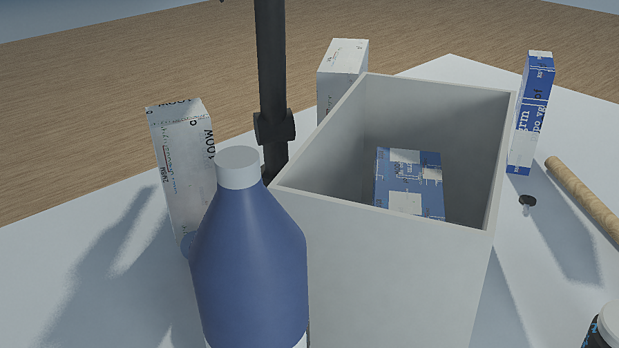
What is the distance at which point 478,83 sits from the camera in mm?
1187

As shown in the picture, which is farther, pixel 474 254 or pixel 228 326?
pixel 474 254

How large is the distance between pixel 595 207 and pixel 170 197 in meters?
0.62

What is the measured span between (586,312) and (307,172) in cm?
38.7

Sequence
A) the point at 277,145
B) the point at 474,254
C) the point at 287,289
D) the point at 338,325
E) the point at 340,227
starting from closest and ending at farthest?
the point at 287,289
the point at 474,254
the point at 340,227
the point at 338,325
the point at 277,145

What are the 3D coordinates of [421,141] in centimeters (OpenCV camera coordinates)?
(15.9, -4.6, 70.1)

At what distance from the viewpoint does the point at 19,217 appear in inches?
84.03

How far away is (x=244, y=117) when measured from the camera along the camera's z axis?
9.465ft

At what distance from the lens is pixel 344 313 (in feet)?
1.66

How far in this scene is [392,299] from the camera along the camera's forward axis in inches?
18.50

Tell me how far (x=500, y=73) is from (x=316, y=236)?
956 mm

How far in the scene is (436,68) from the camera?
1278mm

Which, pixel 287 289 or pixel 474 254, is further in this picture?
pixel 474 254

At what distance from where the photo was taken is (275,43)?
664mm

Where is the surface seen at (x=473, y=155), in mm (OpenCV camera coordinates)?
(226, -26, 682)

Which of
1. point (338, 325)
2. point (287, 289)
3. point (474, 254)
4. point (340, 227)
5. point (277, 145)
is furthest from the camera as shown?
point (277, 145)

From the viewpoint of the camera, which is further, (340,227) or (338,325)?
(338,325)

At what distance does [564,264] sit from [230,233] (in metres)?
0.53

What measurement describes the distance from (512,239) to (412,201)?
0.789 ft

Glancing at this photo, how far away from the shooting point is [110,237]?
2.439ft

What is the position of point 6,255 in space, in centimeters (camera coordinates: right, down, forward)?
(-43.6, 11.8, 71.4)

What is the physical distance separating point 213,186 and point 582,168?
2.093ft

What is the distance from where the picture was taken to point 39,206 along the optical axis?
219.8cm
